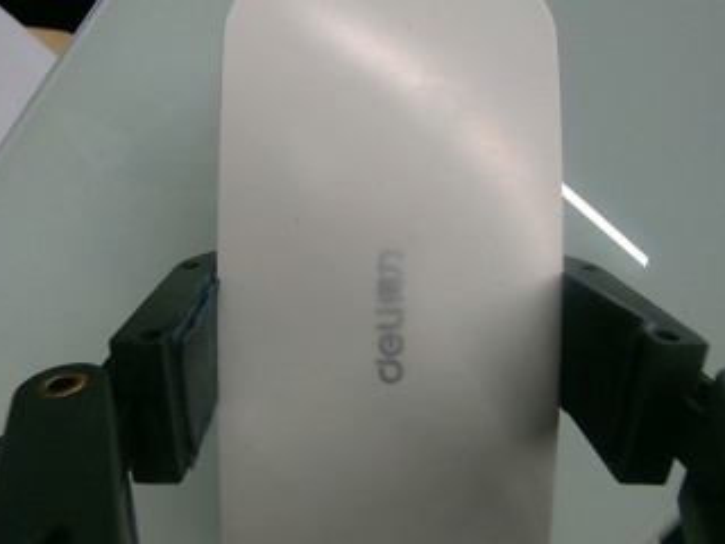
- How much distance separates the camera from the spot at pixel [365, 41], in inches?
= 3.5
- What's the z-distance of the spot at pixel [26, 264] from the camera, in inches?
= 5.7
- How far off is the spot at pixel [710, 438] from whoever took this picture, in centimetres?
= 6.6
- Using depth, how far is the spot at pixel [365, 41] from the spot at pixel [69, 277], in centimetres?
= 11.4
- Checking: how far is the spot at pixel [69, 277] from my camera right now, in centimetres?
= 14.4
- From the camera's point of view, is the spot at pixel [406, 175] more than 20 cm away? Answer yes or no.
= No
